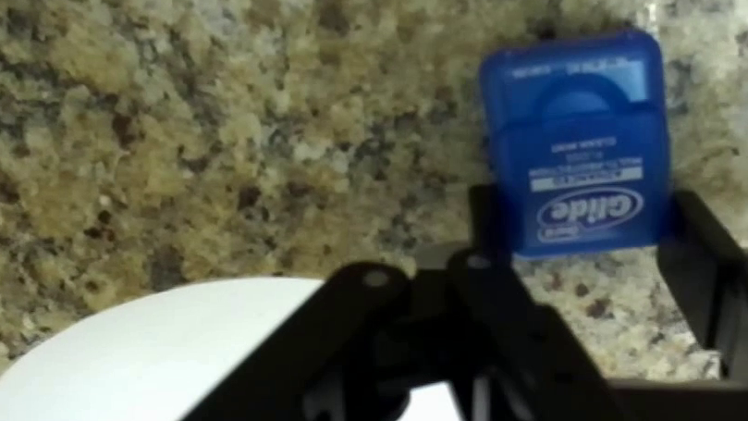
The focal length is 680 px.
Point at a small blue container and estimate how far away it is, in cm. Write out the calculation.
Position in the image: (578, 131)
Opposite edges: (568, 39), (590, 254)
Size in the image = √((590 − 568)² + (254 − 39)²) = 216 px
Actual size ≈ 4.9 cm
Distance = focal length × actual size / size in the image = 680 × 4.9 / 216 = 15.4 cm
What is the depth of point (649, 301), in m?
0.186
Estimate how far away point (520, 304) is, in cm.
10.6
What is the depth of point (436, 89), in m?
0.170
